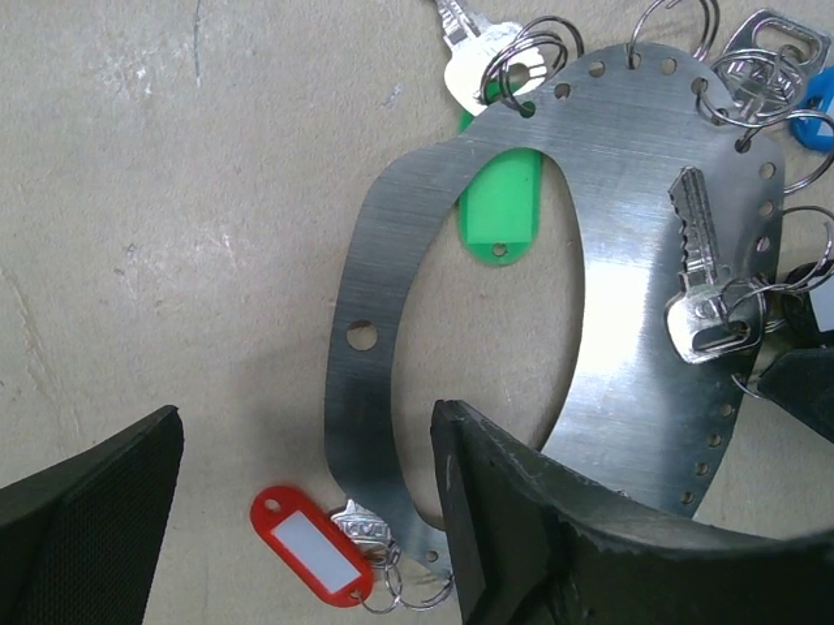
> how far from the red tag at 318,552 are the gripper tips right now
6.2 centimeters, roughly.
